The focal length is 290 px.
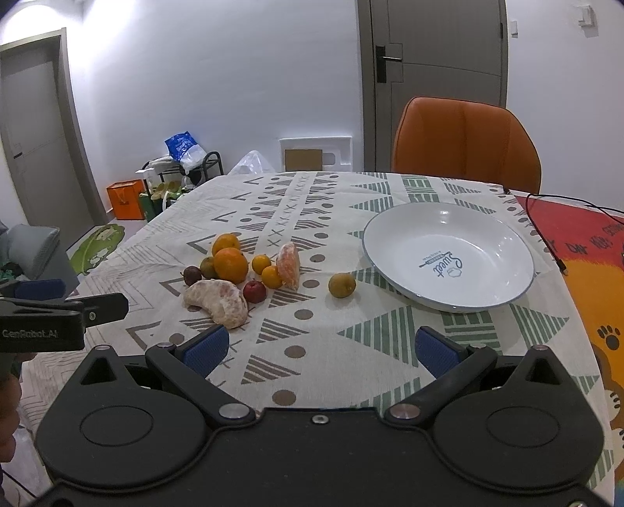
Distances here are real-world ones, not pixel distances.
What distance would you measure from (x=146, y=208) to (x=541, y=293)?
8.169 feet

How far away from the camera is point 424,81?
1372 mm

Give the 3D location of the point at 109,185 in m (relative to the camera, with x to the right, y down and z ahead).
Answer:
(-2.024, -0.692, 2.181)

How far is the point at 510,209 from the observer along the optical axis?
0.431 m

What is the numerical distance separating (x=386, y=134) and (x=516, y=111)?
81.2cm

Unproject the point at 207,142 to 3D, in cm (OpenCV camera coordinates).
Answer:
(-80.4, -82.0, 184.8)

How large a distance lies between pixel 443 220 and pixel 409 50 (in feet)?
4.861

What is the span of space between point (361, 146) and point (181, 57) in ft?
4.646

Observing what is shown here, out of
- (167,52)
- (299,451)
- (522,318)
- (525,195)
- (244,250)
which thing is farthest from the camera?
(167,52)

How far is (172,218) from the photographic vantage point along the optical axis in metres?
0.494

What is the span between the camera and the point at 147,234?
0.450 meters

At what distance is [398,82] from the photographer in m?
1.414

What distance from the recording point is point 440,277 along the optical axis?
310 mm

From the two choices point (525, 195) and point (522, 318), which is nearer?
point (522, 318)

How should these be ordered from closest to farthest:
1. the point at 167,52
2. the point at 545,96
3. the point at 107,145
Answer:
the point at 545,96 → the point at 167,52 → the point at 107,145

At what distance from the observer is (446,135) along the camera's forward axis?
72.6 cm

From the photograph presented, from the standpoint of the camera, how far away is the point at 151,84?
1616mm

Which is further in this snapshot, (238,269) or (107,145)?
(107,145)

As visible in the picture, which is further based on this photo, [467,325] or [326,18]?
[326,18]

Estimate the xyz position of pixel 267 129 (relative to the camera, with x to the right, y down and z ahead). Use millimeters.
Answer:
(-342, -828, 1734)

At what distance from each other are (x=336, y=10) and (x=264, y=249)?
1645 millimetres

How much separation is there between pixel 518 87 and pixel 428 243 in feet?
4.916

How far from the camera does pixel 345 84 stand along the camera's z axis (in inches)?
58.65
